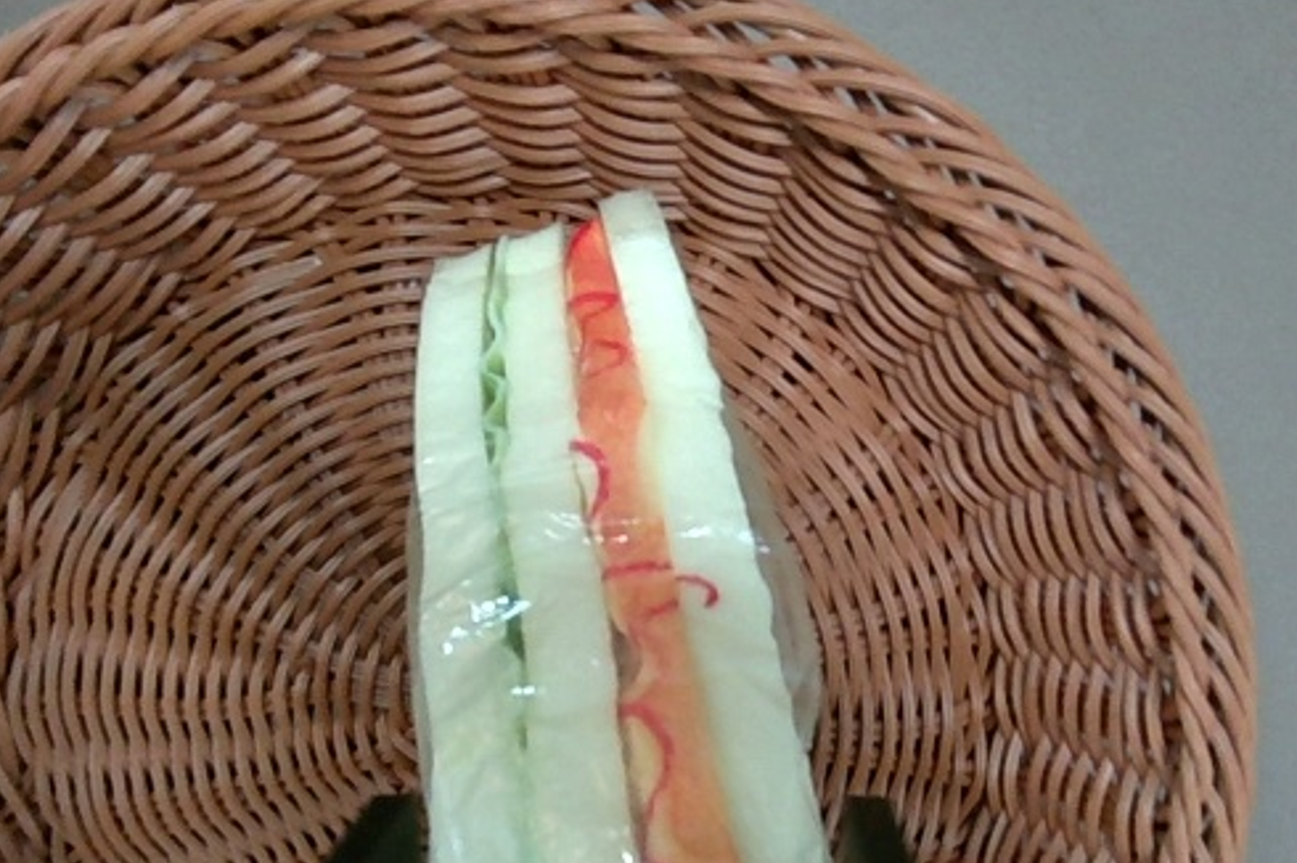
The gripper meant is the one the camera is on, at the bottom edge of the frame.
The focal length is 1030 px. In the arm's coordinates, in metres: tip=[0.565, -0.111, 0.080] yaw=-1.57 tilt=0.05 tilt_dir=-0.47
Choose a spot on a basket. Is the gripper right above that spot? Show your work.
Basket: at (125, 467)
Going straight down, the gripper lands at: (637, 837)
Error right in the image: about -0.112 m
Error up in the image: about 0.055 m
Image right, in the arm's axes = (cos(yaw), sin(yaw)) = (cos(-1.57), sin(-1.57)) = (0.001, -1.000)
Image up, in the arm's axes = (-sin(yaw), cos(yaw)) = (1.000, 0.001)
Move = error right * image right + error up * image up = -0.112 * (0.001, -1.000) + 0.055 * (1.000, 0.001) = (0.055, 0.112) m
Target = tip + move = (0.565, -0.111) + (0.055, 0.112) = (0.620, 0.001) m
Distance to move = sqrt(0.055^2 + 0.112^2) = 0.125 m
Lined up (within 0.02 m)? 0.125 >= 0.02, so no
